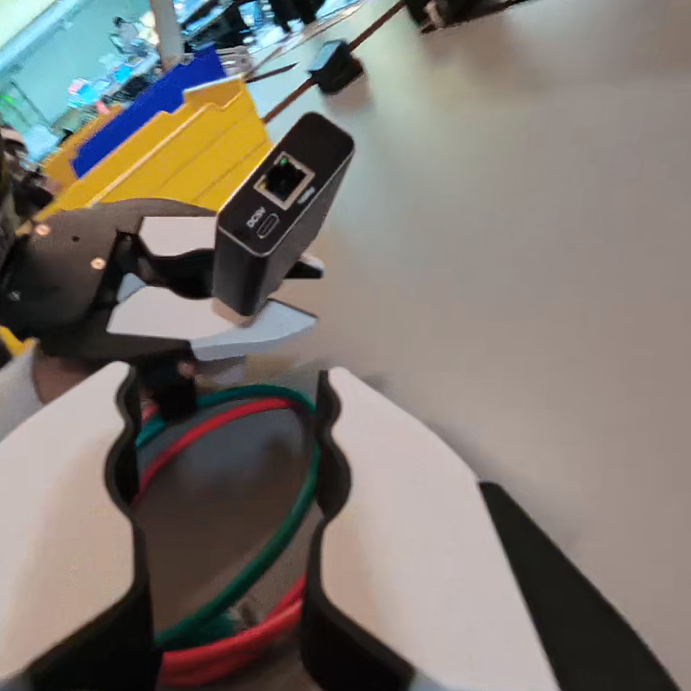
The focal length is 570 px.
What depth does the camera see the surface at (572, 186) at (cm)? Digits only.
31.3
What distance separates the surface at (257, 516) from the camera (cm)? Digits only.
23.6
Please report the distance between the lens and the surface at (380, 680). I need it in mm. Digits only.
66
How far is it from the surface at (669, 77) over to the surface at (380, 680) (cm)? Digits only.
36.0
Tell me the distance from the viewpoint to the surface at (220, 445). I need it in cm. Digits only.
28.8
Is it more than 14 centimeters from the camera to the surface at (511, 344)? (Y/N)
Y
